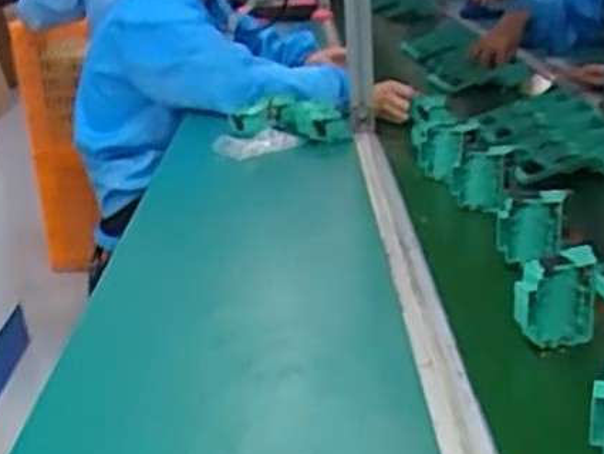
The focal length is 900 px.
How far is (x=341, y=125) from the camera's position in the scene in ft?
4.622

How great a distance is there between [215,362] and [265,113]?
0.772 metres

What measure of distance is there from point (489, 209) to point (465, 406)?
0.455 meters

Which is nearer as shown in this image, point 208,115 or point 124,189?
point 208,115

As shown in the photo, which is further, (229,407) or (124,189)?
(124,189)

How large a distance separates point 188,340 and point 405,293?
0.208m

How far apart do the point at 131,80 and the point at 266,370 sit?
1090 millimetres

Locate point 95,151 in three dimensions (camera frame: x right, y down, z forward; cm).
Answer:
(-40.8, -14.9, 183.7)

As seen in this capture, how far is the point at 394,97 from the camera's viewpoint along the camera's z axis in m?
1.489

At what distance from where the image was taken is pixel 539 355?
762 millimetres

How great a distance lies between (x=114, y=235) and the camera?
1900 mm

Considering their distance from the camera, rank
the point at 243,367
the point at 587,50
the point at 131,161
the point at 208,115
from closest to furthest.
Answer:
the point at 243,367 → the point at 208,115 → the point at 131,161 → the point at 587,50

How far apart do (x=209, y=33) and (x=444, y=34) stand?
87.1cm

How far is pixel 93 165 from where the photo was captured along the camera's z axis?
6.041ft

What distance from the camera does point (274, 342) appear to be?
802mm

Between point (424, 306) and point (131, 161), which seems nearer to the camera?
point (424, 306)

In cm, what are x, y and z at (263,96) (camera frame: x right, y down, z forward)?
(-6.7, -23.1, 161.6)

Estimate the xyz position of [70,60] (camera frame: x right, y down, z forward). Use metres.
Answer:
(-0.665, -0.479, 2.677)

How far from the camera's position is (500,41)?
1904mm

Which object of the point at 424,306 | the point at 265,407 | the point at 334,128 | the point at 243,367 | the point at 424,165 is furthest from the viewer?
the point at 334,128

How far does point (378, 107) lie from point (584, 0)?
37.10 inches

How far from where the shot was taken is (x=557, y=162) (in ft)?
4.003

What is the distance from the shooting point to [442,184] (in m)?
1.214
